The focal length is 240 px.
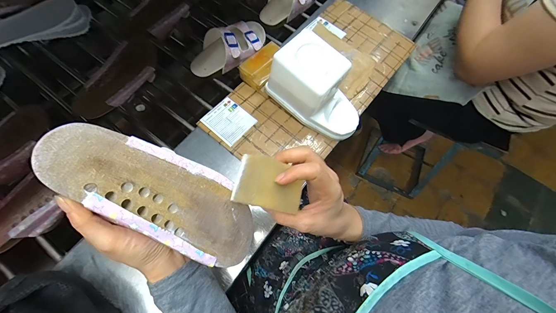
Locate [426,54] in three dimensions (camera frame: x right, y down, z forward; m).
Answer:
(0.445, -0.306, 0.735)

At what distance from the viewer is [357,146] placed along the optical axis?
1.365 m

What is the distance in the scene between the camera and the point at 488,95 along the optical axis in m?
0.601

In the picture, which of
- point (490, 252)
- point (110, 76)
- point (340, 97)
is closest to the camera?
point (490, 252)

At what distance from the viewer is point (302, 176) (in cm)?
24.0

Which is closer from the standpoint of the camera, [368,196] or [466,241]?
[466,241]

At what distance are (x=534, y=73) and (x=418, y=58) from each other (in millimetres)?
286

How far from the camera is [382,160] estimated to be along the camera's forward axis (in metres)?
1.440

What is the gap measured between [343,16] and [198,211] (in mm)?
589

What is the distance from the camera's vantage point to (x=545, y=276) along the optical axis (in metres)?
0.166

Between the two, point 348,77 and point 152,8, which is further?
point 152,8

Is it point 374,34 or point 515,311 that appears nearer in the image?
point 515,311

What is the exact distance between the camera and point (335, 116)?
1.531 ft

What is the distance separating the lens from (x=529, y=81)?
0.523 m

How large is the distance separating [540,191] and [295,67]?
69.89 inches

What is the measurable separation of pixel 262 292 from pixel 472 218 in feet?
4.329

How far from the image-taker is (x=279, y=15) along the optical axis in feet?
2.179

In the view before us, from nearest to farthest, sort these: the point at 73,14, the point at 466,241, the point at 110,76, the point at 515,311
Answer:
1. the point at 515,311
2. the point at 466,241
3. the point at 110,76
4. the point at 73,14

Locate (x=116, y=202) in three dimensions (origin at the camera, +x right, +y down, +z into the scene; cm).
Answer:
(-14.3, 4.1, 21.8)

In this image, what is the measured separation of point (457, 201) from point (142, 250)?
5.020 ft

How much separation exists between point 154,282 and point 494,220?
1639 millimetres

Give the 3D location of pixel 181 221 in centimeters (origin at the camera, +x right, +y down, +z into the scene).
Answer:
(-9.7, 6.5, 24.7)

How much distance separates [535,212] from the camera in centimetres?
128.8
